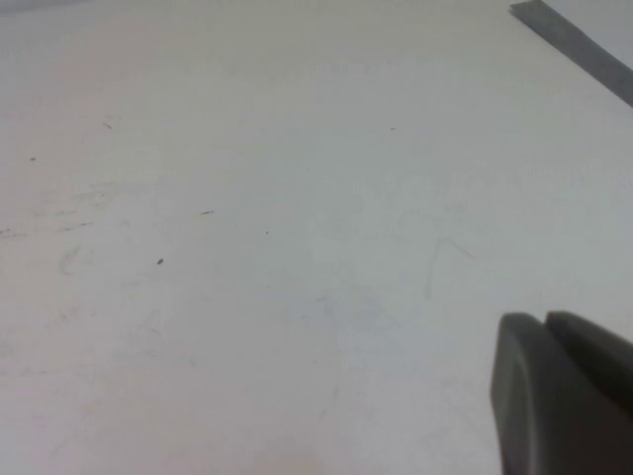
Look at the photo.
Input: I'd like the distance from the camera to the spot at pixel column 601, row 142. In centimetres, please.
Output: 40.7
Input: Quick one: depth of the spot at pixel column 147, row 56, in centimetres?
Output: 60.3
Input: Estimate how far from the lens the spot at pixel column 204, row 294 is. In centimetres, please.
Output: 34.8
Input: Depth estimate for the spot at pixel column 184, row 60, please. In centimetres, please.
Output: 58.8
